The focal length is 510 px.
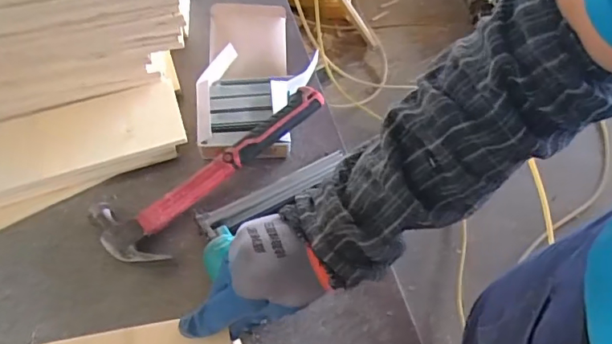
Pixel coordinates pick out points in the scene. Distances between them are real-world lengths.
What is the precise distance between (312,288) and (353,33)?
65.11 inches

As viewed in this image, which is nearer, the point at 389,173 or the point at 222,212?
the point at 389,173

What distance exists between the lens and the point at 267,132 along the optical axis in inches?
25.89

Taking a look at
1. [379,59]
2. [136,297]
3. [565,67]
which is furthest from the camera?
[379,59]

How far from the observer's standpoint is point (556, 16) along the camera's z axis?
0.35m

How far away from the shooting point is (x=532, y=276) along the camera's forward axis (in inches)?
21.80

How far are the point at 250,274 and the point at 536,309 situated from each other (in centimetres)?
28.8

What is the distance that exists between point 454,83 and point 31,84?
55.3 cm

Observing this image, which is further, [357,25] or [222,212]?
[357,25]

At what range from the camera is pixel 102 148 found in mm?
683

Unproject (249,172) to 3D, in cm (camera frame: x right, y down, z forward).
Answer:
(-7.7, 0.1, 69.4)

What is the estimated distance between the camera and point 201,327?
17.15 inches

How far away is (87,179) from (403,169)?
45.4cm

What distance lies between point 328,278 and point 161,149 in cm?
35.4

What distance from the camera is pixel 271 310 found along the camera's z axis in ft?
1.43

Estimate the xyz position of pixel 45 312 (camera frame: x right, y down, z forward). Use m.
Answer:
(-0.303, 0.163, 0.595)

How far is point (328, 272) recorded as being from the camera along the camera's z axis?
0.41m

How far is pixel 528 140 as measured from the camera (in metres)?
0.38

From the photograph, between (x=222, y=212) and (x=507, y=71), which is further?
(x=222, y=212)

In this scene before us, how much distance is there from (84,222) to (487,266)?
126.7 cm

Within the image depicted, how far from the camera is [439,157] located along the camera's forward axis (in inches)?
15.76

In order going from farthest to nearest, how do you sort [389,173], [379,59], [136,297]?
[379,59]
[136,297]
[389,173]

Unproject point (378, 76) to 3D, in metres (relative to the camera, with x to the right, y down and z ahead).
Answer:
(0.269, -0.352, 1.898)
